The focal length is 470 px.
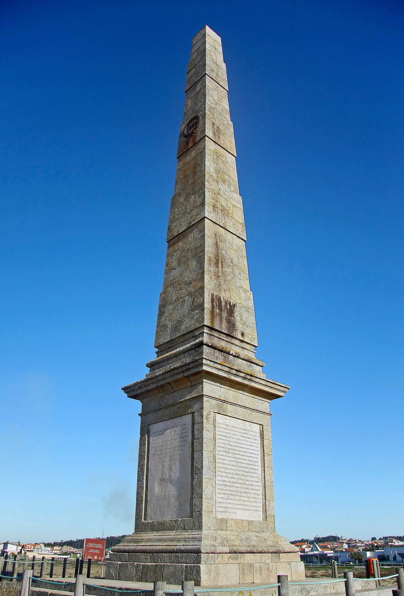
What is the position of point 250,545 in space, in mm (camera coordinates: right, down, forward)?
(707, 3604, 6812)

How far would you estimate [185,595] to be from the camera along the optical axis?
4023 millimetres

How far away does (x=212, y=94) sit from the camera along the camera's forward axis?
446 inches

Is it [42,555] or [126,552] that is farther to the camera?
[42,555]

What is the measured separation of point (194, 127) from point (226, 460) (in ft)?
24.7

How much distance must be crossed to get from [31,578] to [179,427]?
9.76 ft

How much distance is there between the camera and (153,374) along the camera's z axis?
26.8 feet

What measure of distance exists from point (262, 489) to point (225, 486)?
962 millimetres

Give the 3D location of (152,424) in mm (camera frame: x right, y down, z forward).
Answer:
(-864, 2199, 8164)

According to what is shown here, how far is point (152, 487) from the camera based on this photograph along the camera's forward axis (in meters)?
7.72

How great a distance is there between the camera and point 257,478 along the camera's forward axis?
7.66 metres

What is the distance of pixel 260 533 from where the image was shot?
7.29 metres

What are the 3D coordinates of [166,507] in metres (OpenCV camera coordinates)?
(-0.55, 3.26, 7.29)

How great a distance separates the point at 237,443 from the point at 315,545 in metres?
40.3

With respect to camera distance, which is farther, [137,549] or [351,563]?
[351,563]

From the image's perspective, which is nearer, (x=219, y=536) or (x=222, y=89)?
(x=219, y=536)

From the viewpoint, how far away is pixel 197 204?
380 inches

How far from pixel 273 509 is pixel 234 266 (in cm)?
451

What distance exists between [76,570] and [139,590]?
286 inches

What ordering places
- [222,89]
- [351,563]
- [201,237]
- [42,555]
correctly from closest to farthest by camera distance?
[201,237], [222,89], [351,563], [42,555]

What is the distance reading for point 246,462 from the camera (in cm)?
757

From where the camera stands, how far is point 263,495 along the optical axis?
766 centimetres

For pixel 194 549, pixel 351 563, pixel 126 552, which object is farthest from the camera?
pixel 351 563
